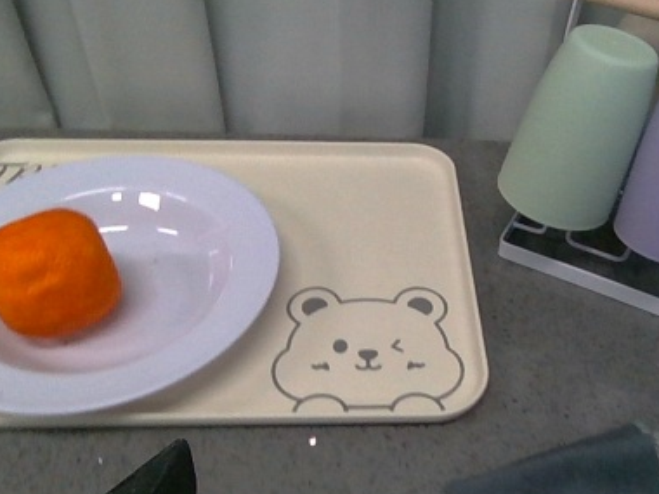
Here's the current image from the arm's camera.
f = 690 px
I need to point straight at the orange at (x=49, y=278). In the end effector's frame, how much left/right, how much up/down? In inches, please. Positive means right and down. (-8.1, 4.2)
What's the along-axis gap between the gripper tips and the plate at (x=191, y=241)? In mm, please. 370
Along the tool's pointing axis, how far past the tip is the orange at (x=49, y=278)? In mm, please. 256
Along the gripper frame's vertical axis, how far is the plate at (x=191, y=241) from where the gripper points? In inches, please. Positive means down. 5.4
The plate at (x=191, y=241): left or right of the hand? left
